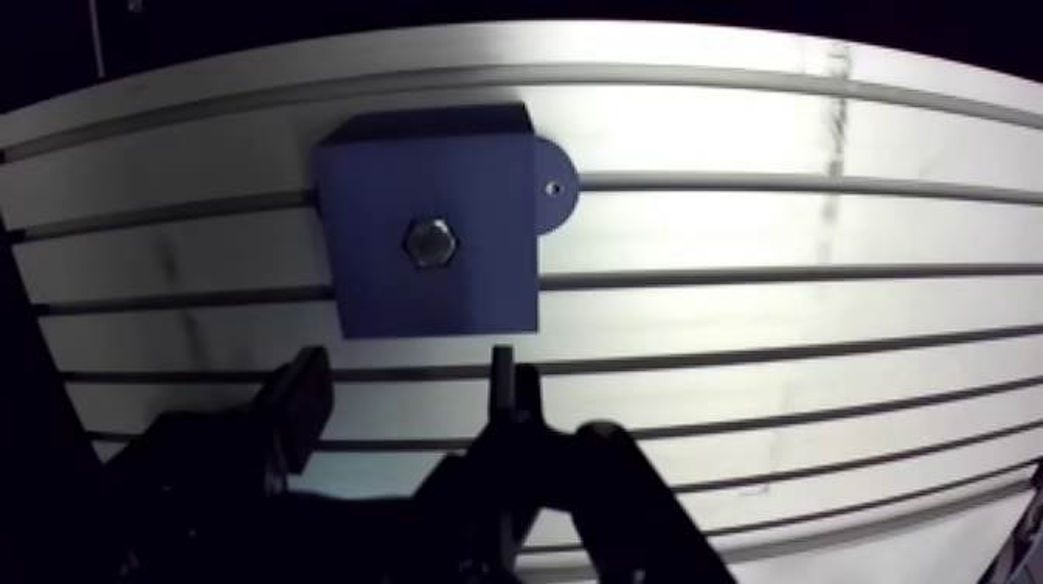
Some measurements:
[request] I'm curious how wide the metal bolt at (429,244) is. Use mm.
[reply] 18 mm
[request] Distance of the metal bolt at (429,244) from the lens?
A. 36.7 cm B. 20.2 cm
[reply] B. 20.2 cm
